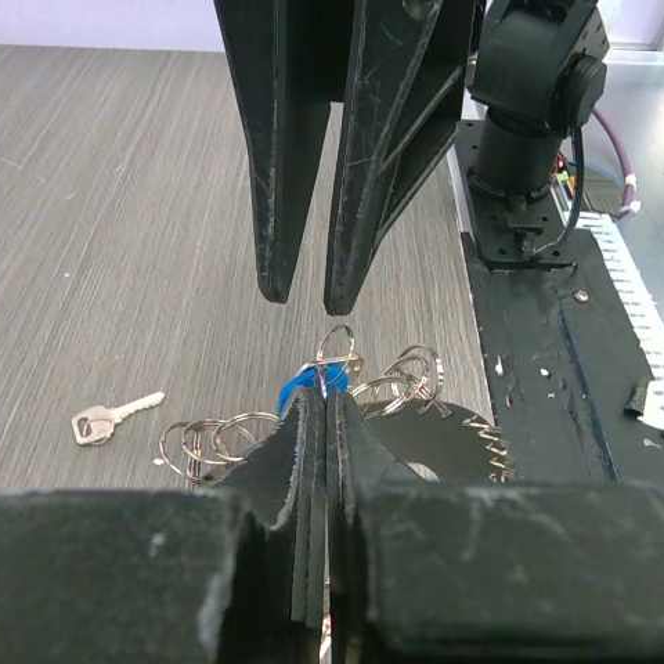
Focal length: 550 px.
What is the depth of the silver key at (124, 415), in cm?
30.1
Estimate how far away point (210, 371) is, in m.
0.335
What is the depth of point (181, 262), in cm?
39.6
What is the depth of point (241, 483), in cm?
8.3
